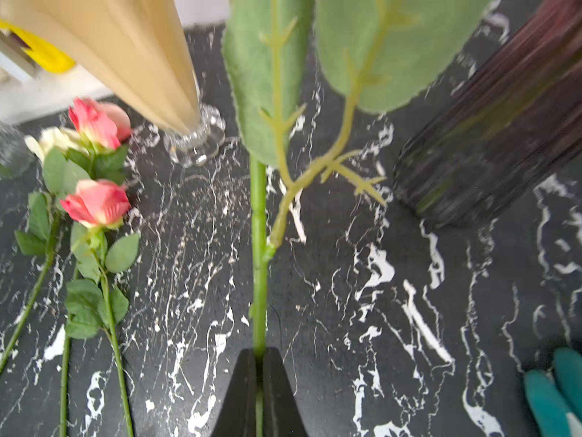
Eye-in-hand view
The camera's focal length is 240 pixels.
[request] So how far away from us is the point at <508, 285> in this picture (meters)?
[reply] 0.261
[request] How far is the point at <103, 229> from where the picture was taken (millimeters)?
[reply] 294
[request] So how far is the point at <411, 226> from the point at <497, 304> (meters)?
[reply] 0.097
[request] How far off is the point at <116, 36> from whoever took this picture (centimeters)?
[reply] 16.3
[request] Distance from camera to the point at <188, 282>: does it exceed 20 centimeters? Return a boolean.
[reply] true
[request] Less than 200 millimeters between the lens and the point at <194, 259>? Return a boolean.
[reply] false
